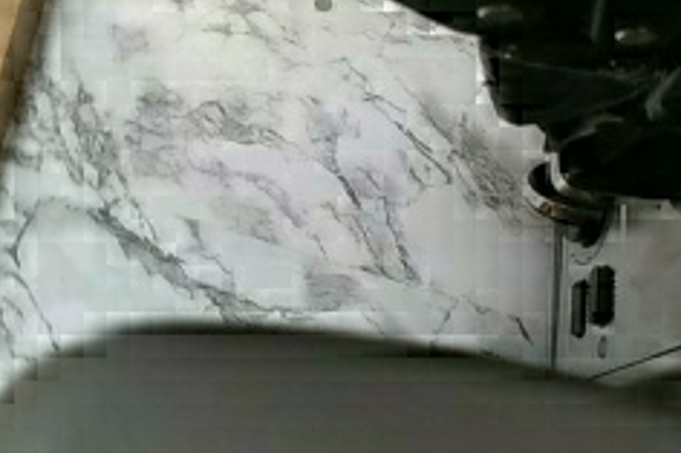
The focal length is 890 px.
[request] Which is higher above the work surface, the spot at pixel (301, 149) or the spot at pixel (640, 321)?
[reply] The spot at pixel (640, 321)
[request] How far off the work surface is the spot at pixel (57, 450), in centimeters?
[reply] Approx. 22.2 centimeters
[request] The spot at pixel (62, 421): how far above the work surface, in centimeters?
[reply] Approx. 22.2 centimeters
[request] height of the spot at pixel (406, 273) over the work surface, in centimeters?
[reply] Approx. 0.0 centimeters
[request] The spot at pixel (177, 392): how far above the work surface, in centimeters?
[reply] Approx. 22.1 centimeters
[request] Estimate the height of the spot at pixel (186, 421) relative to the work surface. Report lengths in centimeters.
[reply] Approx. 22.1 centimeters
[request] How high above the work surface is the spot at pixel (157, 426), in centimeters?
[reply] Approx. 22.2 centimeters
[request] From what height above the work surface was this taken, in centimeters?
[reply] Approx. 27.5 centimeters
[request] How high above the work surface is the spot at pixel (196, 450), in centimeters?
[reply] Approx. 22.1 centimeters
